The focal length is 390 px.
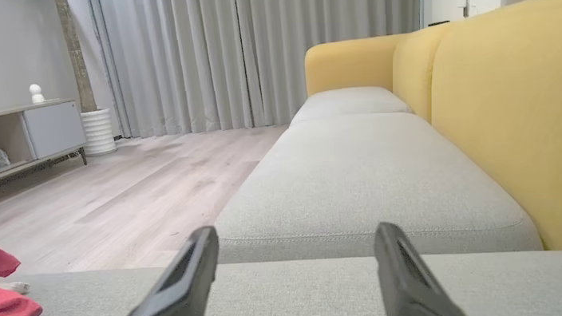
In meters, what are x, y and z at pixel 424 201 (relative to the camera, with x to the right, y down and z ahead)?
(0.239, 0.073, 0.647)

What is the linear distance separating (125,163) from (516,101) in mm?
2661

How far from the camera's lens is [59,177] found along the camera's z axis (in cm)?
272.2

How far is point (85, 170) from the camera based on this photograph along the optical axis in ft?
9.279

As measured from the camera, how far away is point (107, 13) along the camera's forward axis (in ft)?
12.525

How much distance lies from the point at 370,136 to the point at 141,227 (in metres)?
1.045

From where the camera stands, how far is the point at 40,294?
44.9 cm

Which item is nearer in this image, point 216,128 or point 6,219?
point 6,219

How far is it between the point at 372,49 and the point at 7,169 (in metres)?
2.401

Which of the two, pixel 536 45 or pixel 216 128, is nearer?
pixel 536 45

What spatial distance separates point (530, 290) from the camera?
351 mm

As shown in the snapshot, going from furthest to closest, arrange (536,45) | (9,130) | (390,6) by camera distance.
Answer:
(390,6), (9,130), (536,45)

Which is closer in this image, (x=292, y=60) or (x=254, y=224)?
(x=254, y=224)

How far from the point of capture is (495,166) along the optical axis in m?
0.831

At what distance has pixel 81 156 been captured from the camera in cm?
306.5

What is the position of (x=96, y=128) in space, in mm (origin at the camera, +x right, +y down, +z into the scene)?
(-1486, -227, 3251)

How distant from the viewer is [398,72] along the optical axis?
2303mm

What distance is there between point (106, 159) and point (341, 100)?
196.4 centimetres

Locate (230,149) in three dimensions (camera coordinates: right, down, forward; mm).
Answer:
(-368, -55, 2915)

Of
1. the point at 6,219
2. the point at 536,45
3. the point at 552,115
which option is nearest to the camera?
the point at 552,115

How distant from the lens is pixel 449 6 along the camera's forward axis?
241.6cm

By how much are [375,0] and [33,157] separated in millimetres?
2845

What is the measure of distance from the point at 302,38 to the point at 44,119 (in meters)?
2.129
